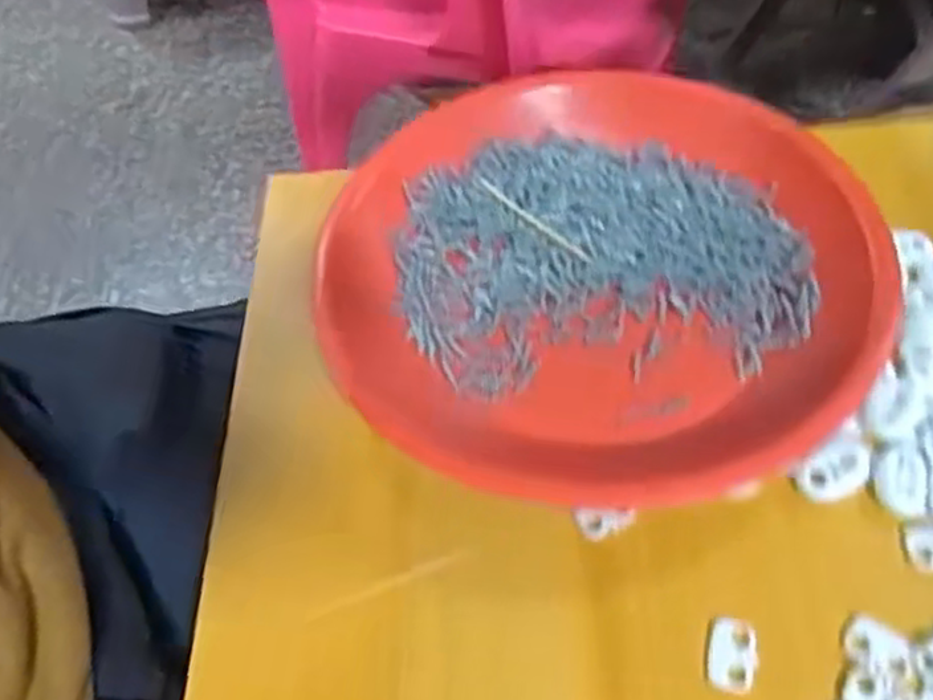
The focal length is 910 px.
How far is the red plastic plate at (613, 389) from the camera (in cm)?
32.3
